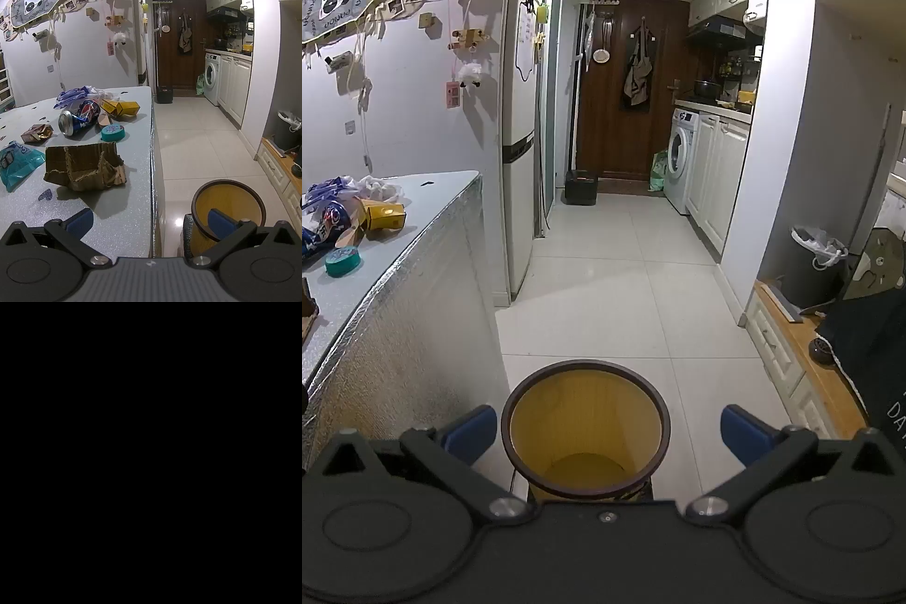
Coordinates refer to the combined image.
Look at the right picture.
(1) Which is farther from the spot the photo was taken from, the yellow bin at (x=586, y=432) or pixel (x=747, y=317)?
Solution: pixel (x=747, y=317)
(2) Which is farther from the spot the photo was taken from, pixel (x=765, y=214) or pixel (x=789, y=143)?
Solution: pixel (x=765, y=214)
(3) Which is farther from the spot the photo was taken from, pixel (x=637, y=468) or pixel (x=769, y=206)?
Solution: pixel (x=769, y=206)
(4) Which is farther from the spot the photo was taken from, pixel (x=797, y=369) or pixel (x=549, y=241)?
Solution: pixel (x=549, y=241)
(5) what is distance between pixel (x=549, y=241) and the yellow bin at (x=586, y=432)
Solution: around 160.3 cm
